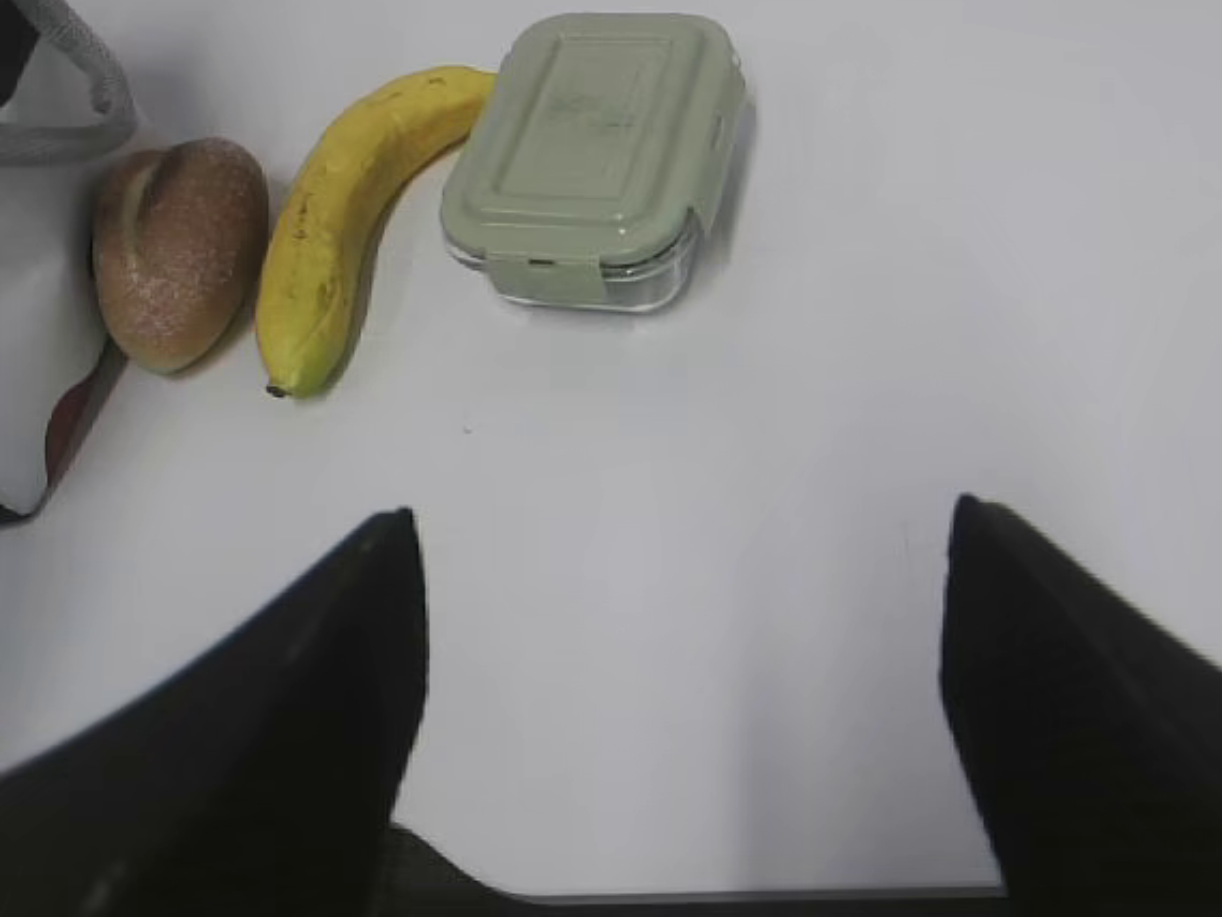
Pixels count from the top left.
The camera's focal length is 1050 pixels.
Q1. Find the distance between the bread @ (179, 241) and the camera. In metres, please. Format: JSON
A1. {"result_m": 0.432}

Q2. What width must the gripper clear to close on the green-lidded lunch box @ (589, 175)? In metres, please. Format: JSON
A2. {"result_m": 0.105}

Q3. Please tell me how long the bread @ (179, 241) is. In metres, please. Format: JSON
A3. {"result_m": 0.097}

Q4. Is the banana @ (394, 132) or is the grey strap handle @ (26, 144) the farther one from the camera? Format: JSON
A4. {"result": "banana"}

Q5. What is the direct line distance between the bread @ (179, 241) and the grey strap handle @ (26, 144)? In metres, please. Format: JSON
A5. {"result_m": 0.062}

